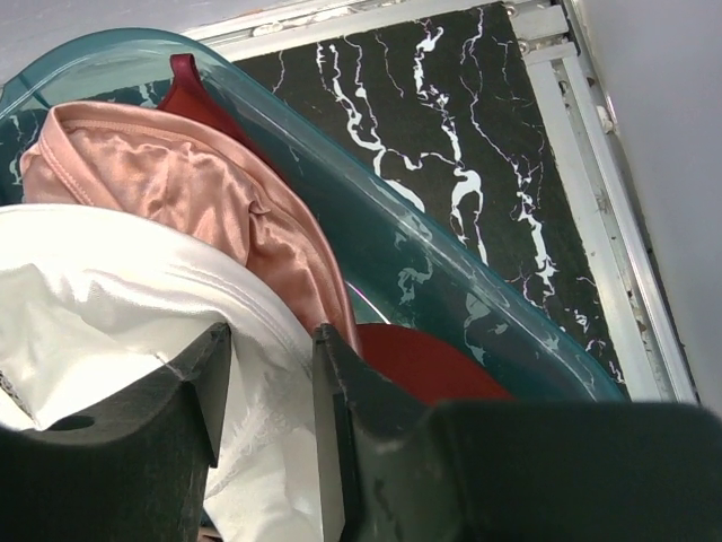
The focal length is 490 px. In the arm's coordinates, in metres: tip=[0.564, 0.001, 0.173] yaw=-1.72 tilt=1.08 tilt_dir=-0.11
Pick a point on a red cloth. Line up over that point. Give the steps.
Red cloth: at (428, 367)
Where the gripper would land: (268, 333)
Offset right in the image: about 0.070 m
Offset up in the image: about -0.009 m
Image right, in the arm's axes = (cos(yaw), sin(yaw)) = (cos(-1.72), sin(-1.72)) = (-0.149, -0.989)
Image up, in the arm's axes = (-sin(yaw), cos(yaw)) = (0.989, -0.149)
Move = offset right * image right + offset up * image up = 0.070 * (-0.149, -0.989) + (-0.009) * (0.989, -0.149) = (-0.019, -0.068) m
Target = tip + move = (0.564, 0.001) + (-0.019, -0.068) = (0.545, -0.067) m
Distance to move = sqrt((-0.019)^2 + (-0.068)^2) = 0.071 m
Lined up already (within 0.02 m)? 0.071 >= 0.02, so no
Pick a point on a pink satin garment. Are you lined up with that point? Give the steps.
Pink satin garment: at (132, 158)
Where the gripper would land: (268, 333)
Offset right in the image: about -0.077 m
Offset up in the image: about 0.096 m
Image right, in the arm's axes = (cos(yaw), sin(yaw)) = (cos(-1.72), sin(-1.72)) = (-0.149, -0.989)
Image up, in the arm's axes = (-sin(yaw), cos(yaw)) = (0.989, -0.149)
Move = offset right * image right + offset up * image up = -0.077 * (-0.149, -0.989) + 0.096 * (0.989, -0.149) = (0.106, 0.062) m
Target = tip + move = (0.564, 0.001) + (0.106, 0.062) = (0.670, 0.063) m
Distance to move = sqrt(0.106^2 + 0.062^2) = 0.123 m
Lined up (within 0.02 m)? 0.123 >= 0.02, so no
